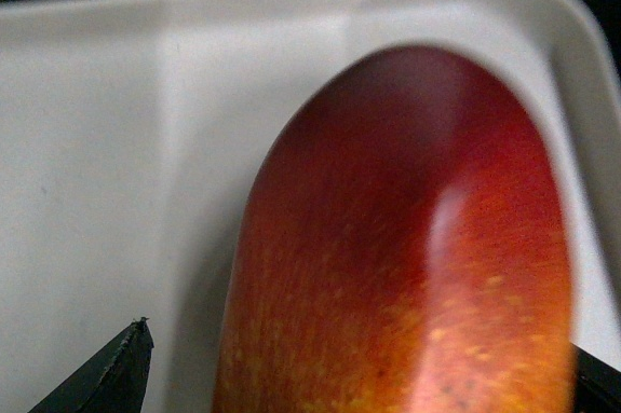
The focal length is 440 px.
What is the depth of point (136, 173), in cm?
12.0
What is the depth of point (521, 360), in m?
0.059
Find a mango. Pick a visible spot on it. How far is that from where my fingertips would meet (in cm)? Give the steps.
Where the fingertips would meet: at (323, 331), depth ≈ 10.0 cm
Mango: at (395, 288), depth ≈ 5.8 cm
Forward = object depth - fingertip depth = 5.8 - 10.0 = -4.2 cm
Right of the fingertips ≈ 0.6 cm
Down from the fingertips ≈ -1.5 cm
Distance = √(forward² + right² + down²) = √((-4.2)² + 0.6² + (-1.5)²) = 4.5 cm
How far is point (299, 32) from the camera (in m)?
0.125
